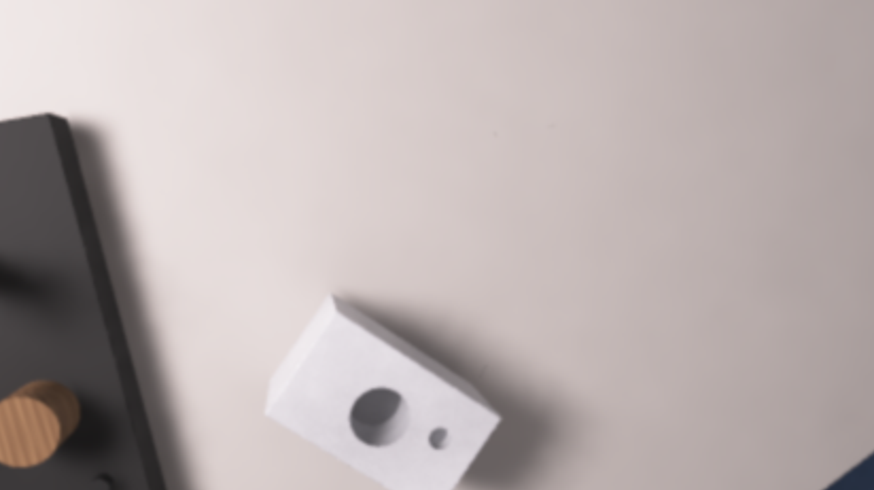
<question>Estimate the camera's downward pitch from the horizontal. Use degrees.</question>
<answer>80°</answer>
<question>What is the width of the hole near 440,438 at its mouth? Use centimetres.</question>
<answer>1 cm</answer>
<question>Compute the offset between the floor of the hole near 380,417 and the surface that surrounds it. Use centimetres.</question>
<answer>3 cm</answer>
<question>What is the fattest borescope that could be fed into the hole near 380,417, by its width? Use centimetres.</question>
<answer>2 cm</answer>
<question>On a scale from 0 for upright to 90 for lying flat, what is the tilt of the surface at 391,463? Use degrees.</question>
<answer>90°</answer>
